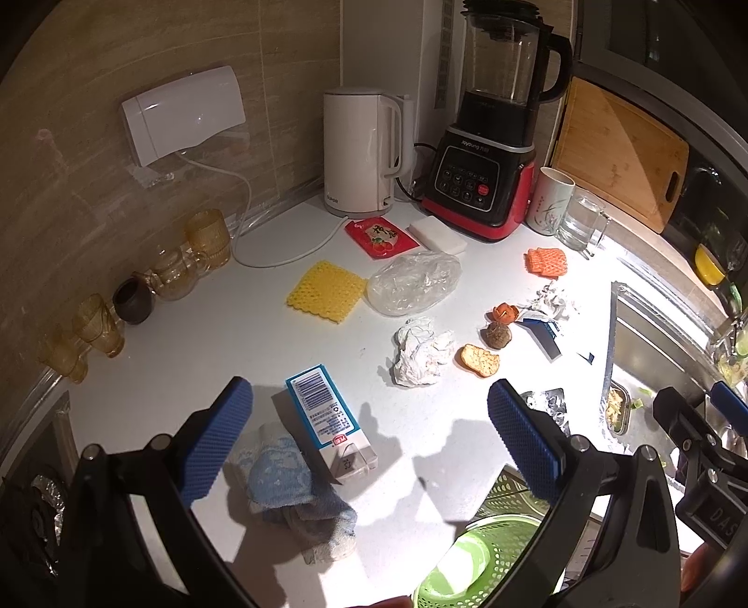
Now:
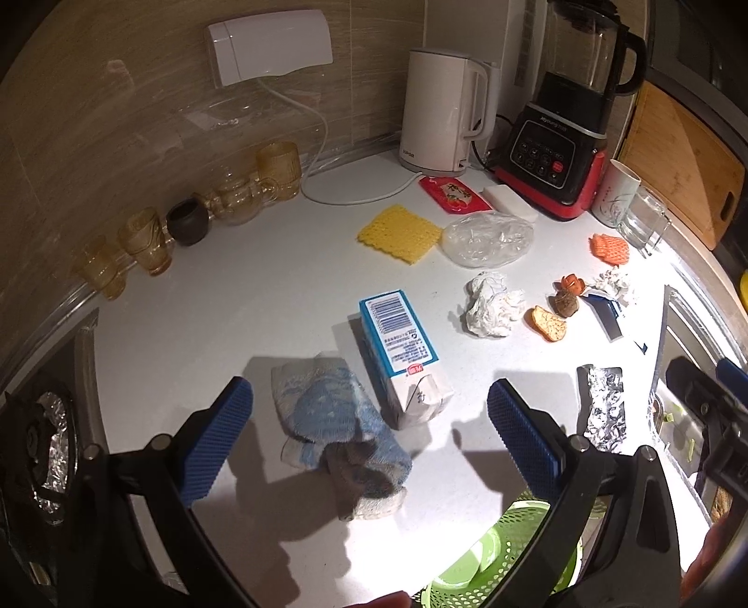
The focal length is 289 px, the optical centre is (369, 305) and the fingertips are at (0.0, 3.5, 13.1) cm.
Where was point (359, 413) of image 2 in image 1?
[302, 478]
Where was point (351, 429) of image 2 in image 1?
[295, 493]
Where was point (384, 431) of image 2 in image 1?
[325, 490]
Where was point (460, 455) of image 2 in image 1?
[401, 499]
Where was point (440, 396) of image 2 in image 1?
[365, 462]
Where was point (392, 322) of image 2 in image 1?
[315, 398]
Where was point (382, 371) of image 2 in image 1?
[312, 444]
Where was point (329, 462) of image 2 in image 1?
[287, 520]
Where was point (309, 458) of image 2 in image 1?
[270, 517]
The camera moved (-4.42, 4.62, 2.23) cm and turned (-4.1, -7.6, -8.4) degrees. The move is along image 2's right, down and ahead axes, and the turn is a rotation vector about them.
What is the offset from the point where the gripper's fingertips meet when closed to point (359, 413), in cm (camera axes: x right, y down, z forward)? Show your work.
Match in image 1: (302, 478)
Lens distortion: too large to triangulate
Estimated depth ≈ 21.8 cm
Right of the camera ≈ -0.8 cm
Down from the camera ≈ 8.6 cm
From the fingertips = (right, down, depth) − fingertips = (-0.8, 8.6, 21.8) − (0.0, 3.5, 13.1) = (-0.8, 5.1, 8.7) cm
Between the fingers? no
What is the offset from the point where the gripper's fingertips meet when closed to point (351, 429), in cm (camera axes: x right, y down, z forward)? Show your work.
Match in image 1: (295, 493)
Lens distortion: too large to triangulate
Estimated depth ≈ 20.0 cm
Right of the camera ≈ -1.4 cm
Down from the camera ≈ 9.2 cm
From the fingertips = (right, down, depth) − fingertips = (-1.4, 9.2, 20.0) − (0.0, 3.5, 13.1) = (-1.4, 5.7, 6.9) cm
Between the fingers? no
